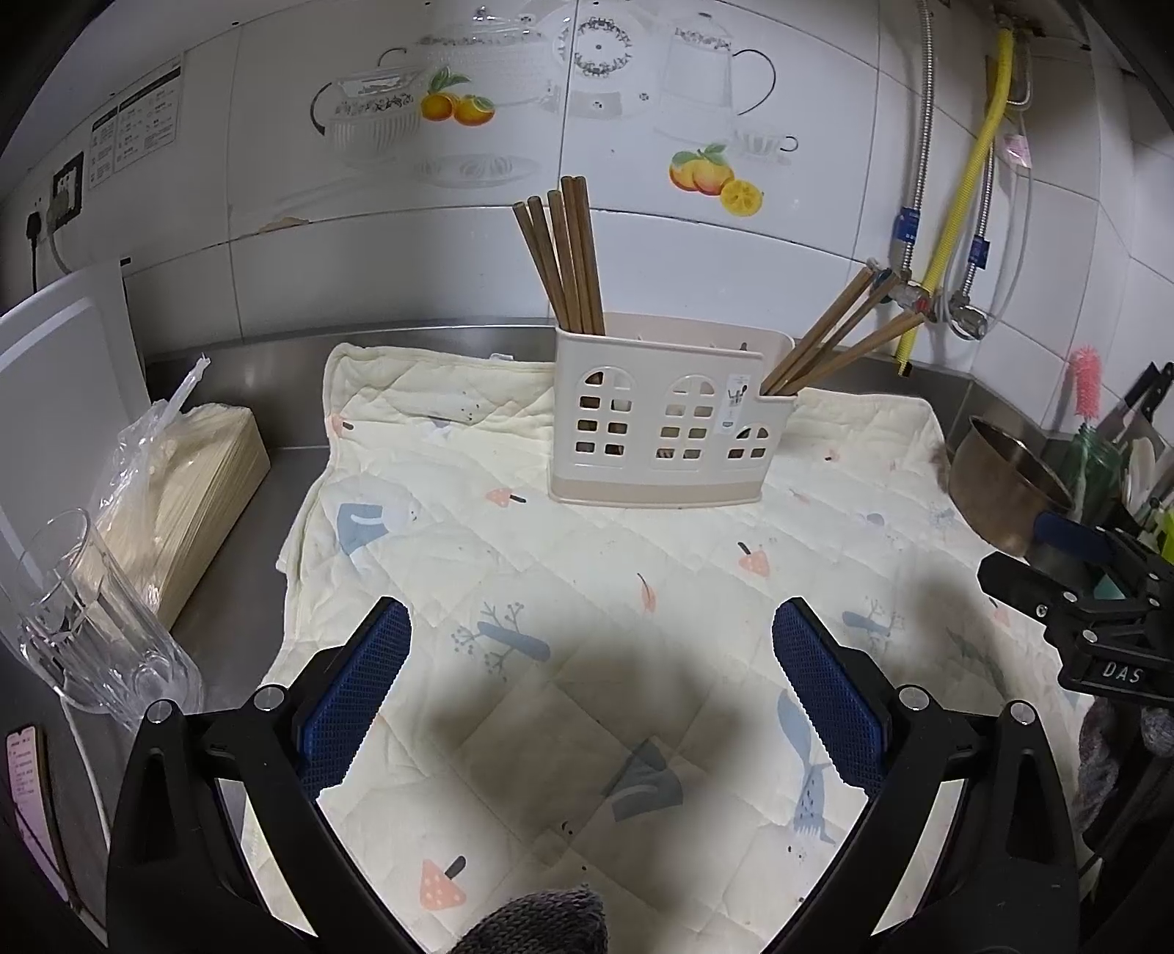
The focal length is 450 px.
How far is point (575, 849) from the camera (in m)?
0.158
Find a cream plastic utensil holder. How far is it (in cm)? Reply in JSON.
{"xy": [662, 419], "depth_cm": 32.7}
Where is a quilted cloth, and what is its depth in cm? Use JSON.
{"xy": [593, 713], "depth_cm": 22.4}
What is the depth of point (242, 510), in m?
0.322
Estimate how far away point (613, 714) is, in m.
0.224
